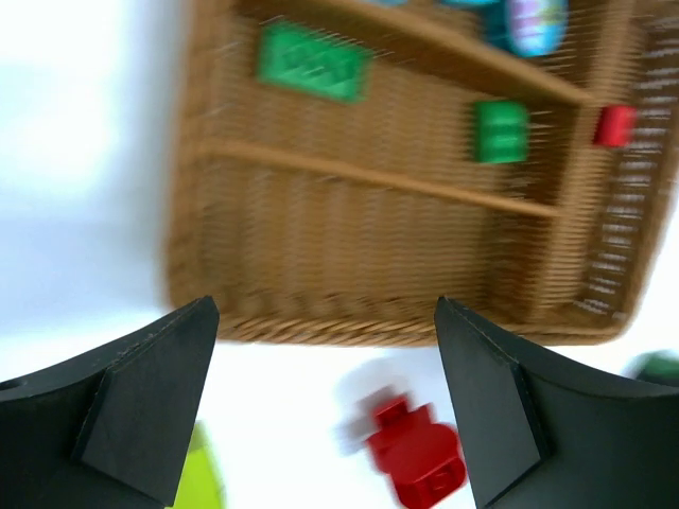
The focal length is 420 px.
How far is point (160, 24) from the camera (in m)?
0.233
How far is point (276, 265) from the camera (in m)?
0.285
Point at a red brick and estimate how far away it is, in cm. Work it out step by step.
Pixel: (613, 124)
Edge pixels: (609, 147), (620, 105)
Apparent span = √((620 − 609)² + (147 − 105)²) = 43 px
True span ≈ 3.3 cm
Depth = focal length × true span / apparent span = 420 × 3.3 / 43 = 32.2 cm
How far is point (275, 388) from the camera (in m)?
0.315
